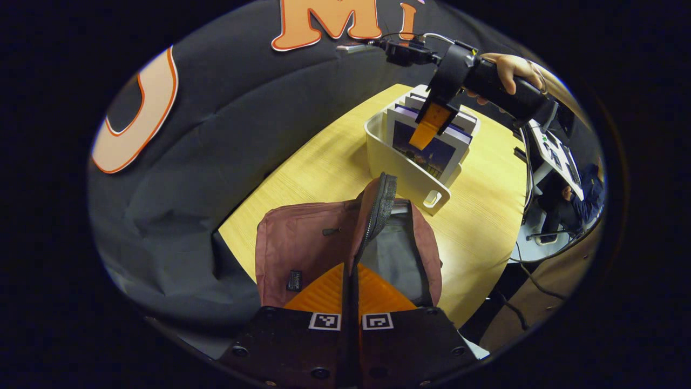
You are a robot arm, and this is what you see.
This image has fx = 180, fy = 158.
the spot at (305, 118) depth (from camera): 18.4 inches
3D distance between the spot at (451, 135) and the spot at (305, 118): 16.2 inches
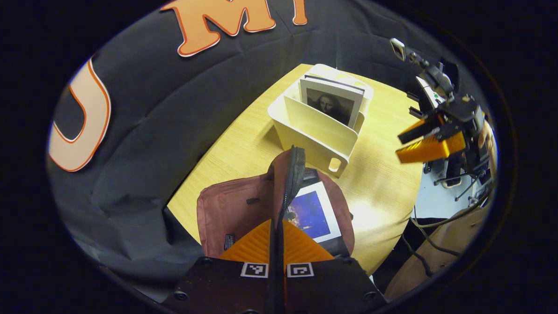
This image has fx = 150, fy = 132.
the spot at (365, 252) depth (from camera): 11.5 inches
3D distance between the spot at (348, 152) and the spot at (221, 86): 18.5 inches
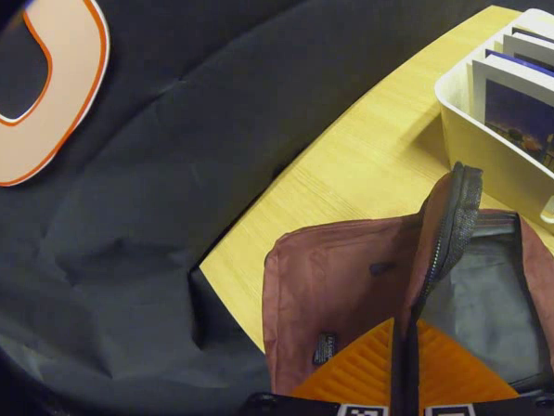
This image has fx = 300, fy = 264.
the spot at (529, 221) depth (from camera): 12.5 inches
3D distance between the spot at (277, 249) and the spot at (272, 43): 12.8 inches
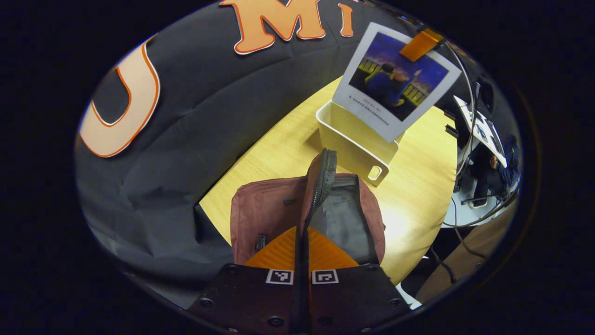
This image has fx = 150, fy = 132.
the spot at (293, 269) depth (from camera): 2.9 inches
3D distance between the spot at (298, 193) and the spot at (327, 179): 9.6 inches
